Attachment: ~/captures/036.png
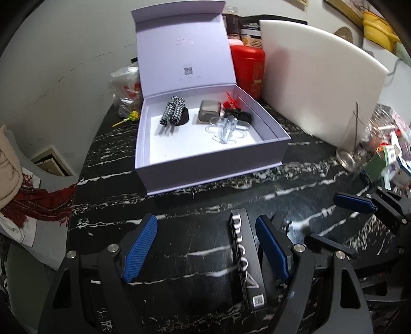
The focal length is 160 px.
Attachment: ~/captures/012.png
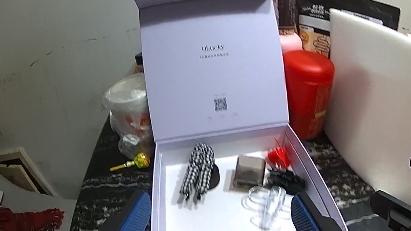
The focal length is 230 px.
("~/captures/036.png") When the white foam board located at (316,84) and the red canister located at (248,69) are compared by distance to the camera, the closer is the white foam board.
